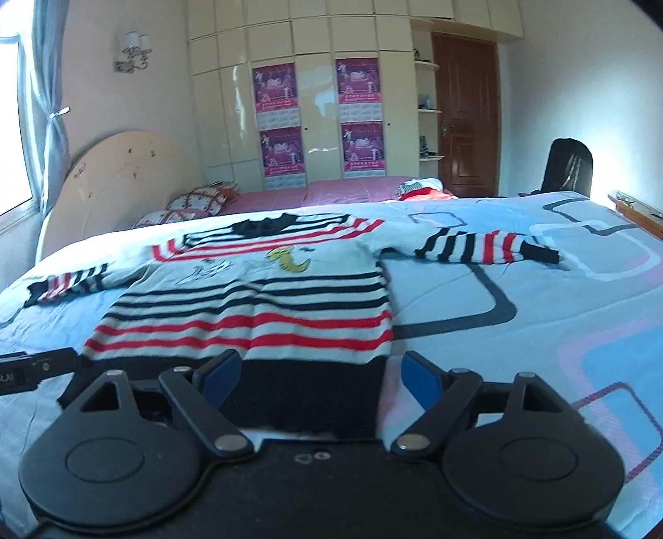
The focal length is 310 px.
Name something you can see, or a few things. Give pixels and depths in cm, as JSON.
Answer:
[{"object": "purple posters", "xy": [276, 125], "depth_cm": 260.8}]

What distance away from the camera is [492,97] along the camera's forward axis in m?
2.802

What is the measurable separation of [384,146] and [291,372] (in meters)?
2.880

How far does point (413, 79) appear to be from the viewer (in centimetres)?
237.8

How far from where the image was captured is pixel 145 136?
1.690 metres

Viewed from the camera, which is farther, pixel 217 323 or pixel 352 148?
pixel 352 148

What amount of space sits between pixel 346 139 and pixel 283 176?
0.701 metres

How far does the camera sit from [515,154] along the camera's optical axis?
2943 mm

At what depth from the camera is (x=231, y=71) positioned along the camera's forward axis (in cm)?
230.7

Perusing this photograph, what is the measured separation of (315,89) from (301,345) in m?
2.808

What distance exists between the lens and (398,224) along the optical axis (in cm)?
63.8

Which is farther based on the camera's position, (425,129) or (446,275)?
(425,129)

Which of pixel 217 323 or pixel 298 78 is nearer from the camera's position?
pixel 217 323

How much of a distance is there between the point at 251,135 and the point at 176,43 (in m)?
1.235

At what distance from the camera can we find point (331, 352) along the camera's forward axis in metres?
0.314

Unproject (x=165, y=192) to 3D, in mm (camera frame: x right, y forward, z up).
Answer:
(-1180, 2018, 680)

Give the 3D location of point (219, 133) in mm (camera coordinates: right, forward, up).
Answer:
(-1018, 2618, 1454)

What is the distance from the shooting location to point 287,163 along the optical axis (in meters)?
2.811
